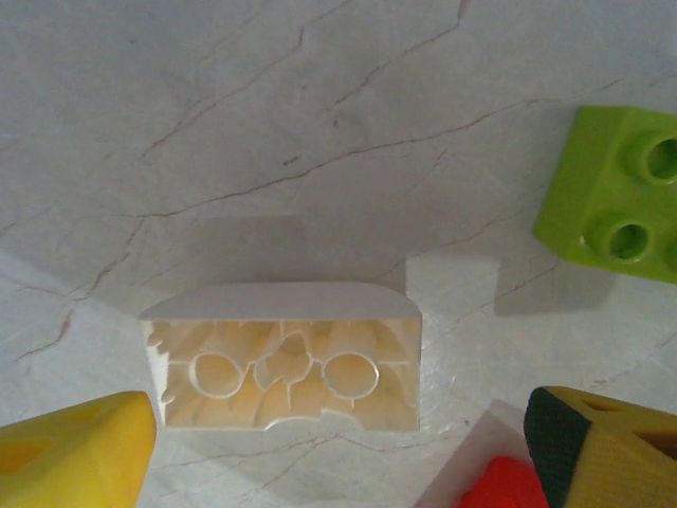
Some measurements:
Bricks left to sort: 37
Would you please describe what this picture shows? A pale block with its hollow underside showing lies on a grey-white veined surface, with part of a green studded brick to the right, a bit of something red at the bottom, and yellow and brownish gripper tips at the lower corners.
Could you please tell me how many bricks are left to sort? 37 bricks
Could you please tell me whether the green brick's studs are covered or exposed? Exposed
Who's closer to the camera, the cream brick located at 284,357 or the spot at pixel 565,401? The spot at pixel 565,401.
